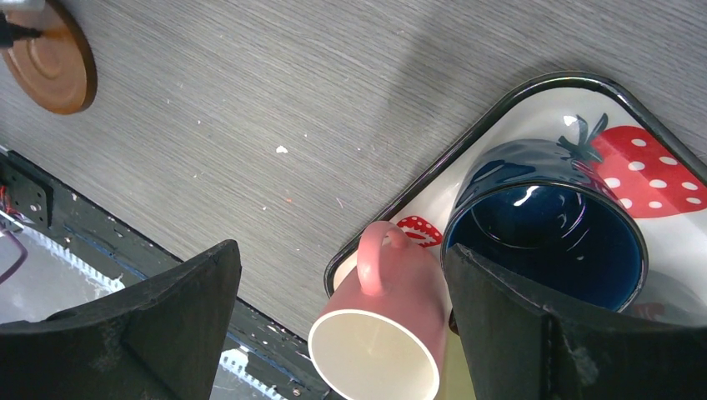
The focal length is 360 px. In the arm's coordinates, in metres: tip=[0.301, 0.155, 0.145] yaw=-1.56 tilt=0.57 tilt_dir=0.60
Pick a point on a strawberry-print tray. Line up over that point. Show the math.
Strawberry-print tray: pixel (555, 108)
Going straight down, the gripper lands at: (405, 159)
Offset right in the picture ≈ 0.090 m
Offset up in the picture ≈ 0.043 m
Picture right, in the arm's axes = (cos(yaw), sin(yaw)) = (cos(-1.56), sin(-1.56)) = (0.011, -1.000)
Picture up, in the arm's axes = (-sin(yaw), cos(yaw)) = (1.000, 0.011)
Move = offset right × picture right + offset up × picture up = 0.090 × (0.011, -1.000) + 0.043 × (1.000, 0.011) = (0.044, -0.090) m
Target = tip + move = (0.301, 0.155) + (0.044, -0.090) = (0.345, 0.065) m
Length of the move = √(0.044² + (-0.090)²) = 0.100 m
Lined up before the move (within 0.02 m)? 0.100 ≥ 0.02, so no
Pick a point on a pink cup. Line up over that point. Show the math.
Pink cup: pixel (376, 297)
Going straight down, the gripper lands at: (405, 159)
Offset right in the picture ≈ 0.004 m
Offset up in the picture ≈ -0.057 m
Picture right, in the arm's axes = (cos(yaw), sin(yaw)) = (cos(-1.56), sin(-1.56)) = (0.011, -1.000)
Picture up, in the arm's axes = (-sin(yaw), cos(yaw)) = (1.000, 0.011)
Move = offset right × picture right + offset up × picture up = 0.004 × (0.011, -1.000) + (-0.057) × (1.000, 0.011) = (-0.057, -0.005) m
Target = tip + move = (0.301, 0.155) + (-0.057, -0.005) = (0.244, 0.150) m
Length of the move = √((-0.057)² + (-0.005)²) = 0.057 m
Lined up before the move (within 0.02 m)? 0.057 ≥ 0.02, so no
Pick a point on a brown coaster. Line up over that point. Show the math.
Brown coaster: pixel (50, 62)
Going straight down, the gripper lands at: (405, 159)
Offset right in the picture ≈ -0.339 m
Offset up in the picture ≈ 0.063 m
Picture right, in the arm's axes = (cos(yaw), sin(yaw)) = (cos(-1.56), sin(-1.56)) = (0.011, -1.000)
Picture up, in the arm's axes = (-sin(yaw), cos(yaw)) = (1.000, 0.011)
Move = offset right × picture right + offset up × picture up = -0.339 × (0.011, -1.000) + 0.063 × (1.000, 0.011) = (0.059, 0.340) m
Target = tip + move = (0.301, 0.155) + (0.059, 0.340) = (0.360, 0.495) m
Length of the move = √(0.059² + 0.340²) = 0.345 m
Lined up before the move (within 0.02 m)? 0.345 ≥ 0.02, so no
